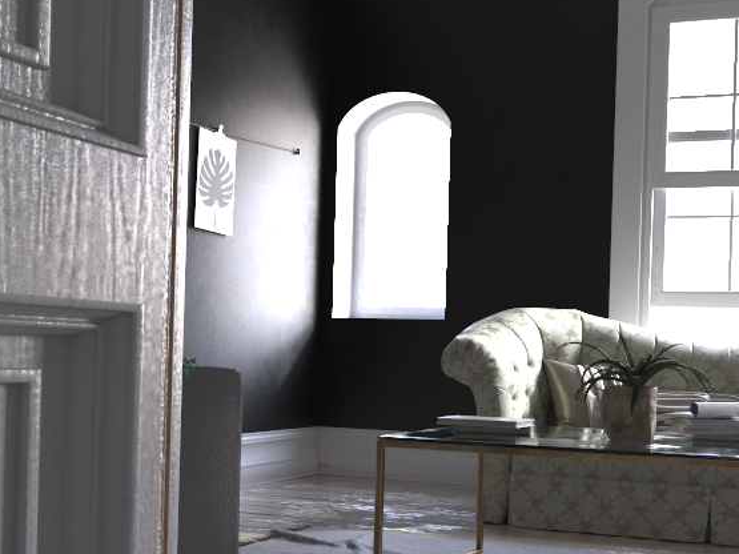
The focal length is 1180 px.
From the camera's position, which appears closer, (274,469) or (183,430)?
(183,430)

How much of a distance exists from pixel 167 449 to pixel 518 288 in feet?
21.1

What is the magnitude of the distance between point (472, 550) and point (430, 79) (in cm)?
397

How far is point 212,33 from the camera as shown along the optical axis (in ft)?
22.8

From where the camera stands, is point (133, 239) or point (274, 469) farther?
point (274, 469)

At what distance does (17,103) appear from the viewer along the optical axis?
3.67 feet

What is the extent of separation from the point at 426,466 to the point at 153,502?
21.6ft

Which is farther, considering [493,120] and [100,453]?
[493,120]

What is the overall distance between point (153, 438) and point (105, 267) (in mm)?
201

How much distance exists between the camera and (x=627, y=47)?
7.30 m

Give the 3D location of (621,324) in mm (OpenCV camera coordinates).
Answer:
(1451, 272, 6751)

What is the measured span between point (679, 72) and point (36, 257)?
21.6 ft

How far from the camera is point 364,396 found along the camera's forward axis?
26.3 feet

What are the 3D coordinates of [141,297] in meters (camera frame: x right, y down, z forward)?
(-0.24, 0.02, 1.26)

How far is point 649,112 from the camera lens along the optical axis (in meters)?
7.25

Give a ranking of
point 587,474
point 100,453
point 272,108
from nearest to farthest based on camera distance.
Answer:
point 100,453 < point 587,474 < point 272,108

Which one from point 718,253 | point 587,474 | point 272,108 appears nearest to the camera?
point 587,474

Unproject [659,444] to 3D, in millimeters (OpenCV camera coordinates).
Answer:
(989, 568, 3956)

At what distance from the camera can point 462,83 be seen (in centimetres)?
788

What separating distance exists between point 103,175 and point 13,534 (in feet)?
1.19

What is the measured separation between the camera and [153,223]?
4.20ft

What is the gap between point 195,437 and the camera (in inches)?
116

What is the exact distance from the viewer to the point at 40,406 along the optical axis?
1.17 meters
